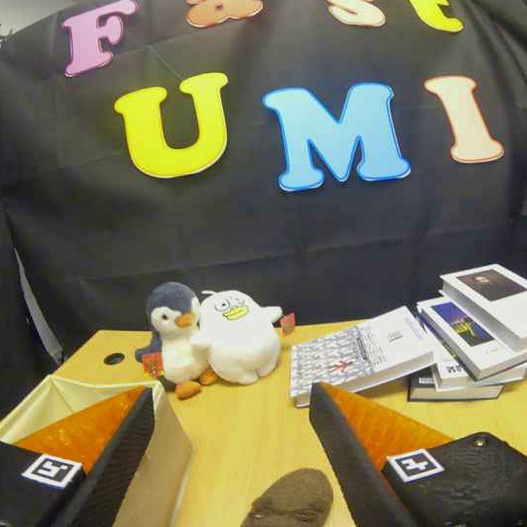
### Tell me how wide the plush penguin at (237, 336) is.
Something like 156 mm.

### What's the depth to the plush penguin at (237, 336)?
Its depth is about 549 mm.

### depth of the storage box at (58, 397)
393 mm, roughly.

